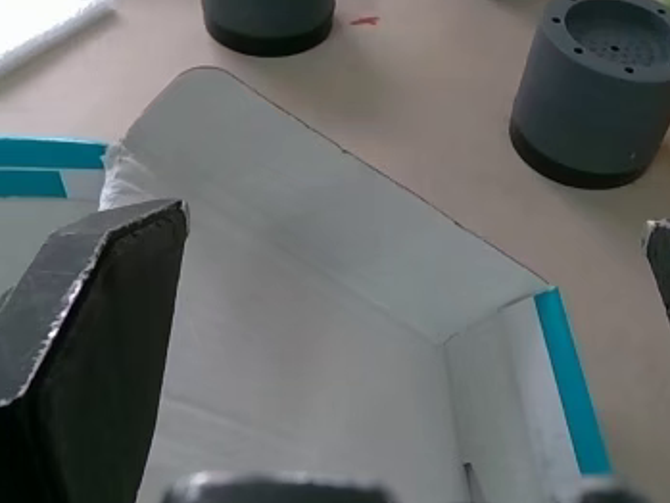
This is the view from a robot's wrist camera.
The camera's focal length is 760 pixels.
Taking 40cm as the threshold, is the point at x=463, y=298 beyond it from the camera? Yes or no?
No

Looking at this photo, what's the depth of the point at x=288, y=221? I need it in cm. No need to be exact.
About 25cm

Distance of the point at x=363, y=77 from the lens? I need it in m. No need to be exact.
About 0.41m

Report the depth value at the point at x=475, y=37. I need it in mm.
About 443mm

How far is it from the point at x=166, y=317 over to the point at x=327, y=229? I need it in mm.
About 166mm

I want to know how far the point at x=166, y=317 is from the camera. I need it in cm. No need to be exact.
About 9cm

